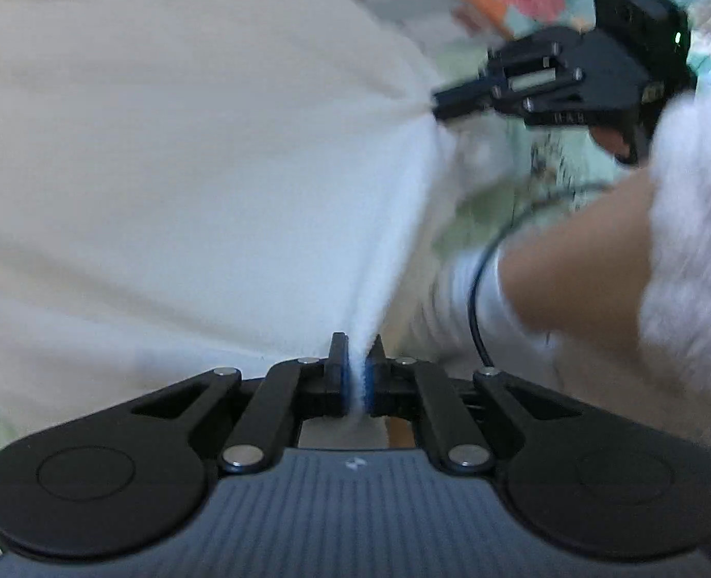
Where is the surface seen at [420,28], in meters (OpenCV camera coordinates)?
(0.083, -0.324, 0.397)

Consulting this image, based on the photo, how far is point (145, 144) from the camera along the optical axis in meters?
0.22

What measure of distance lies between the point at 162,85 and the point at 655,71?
33.7 centimetres

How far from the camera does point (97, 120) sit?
0.20m

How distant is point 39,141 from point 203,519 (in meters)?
0.27

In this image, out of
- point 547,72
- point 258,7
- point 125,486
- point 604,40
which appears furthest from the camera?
point 258,7

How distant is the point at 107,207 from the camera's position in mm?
197

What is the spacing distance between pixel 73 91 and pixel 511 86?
310 millimetres

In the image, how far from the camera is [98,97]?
0.21 metres

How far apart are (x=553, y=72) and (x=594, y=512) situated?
258 millimetres

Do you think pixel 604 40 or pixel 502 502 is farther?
pixel 604 40

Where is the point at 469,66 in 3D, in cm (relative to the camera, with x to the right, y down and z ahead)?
(14.7, -28.1, 41.6)

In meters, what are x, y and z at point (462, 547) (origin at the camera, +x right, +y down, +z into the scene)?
(0.015, 0.037, 0.044)

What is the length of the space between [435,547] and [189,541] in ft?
0.11

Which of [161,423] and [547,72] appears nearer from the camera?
[161,423]

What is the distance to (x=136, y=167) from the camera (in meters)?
0.21

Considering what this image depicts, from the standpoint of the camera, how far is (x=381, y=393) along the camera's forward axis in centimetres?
9.8

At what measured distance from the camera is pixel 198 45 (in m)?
0.25

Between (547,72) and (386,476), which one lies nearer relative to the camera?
(386,476)

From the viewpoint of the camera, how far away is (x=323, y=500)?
0.06 meters

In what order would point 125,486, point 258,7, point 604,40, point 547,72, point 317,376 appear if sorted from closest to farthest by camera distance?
point 125,486 < point 317,376 < point 604,40 < point 547,72 < point 258,7

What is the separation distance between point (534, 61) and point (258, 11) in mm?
260

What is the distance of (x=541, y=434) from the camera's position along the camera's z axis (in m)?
0.07
